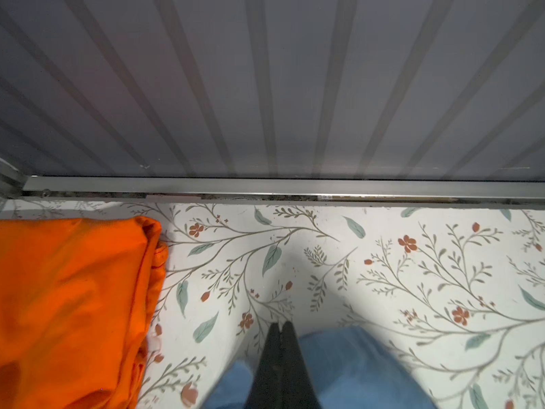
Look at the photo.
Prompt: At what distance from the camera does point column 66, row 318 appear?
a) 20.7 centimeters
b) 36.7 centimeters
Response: a

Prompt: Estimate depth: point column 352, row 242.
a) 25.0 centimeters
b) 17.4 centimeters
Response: a

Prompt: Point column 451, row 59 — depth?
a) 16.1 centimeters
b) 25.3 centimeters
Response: a

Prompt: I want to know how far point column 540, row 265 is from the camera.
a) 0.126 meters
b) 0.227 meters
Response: b

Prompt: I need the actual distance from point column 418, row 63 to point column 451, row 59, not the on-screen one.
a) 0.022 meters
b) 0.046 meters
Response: a

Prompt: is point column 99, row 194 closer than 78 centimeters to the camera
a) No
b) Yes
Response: b

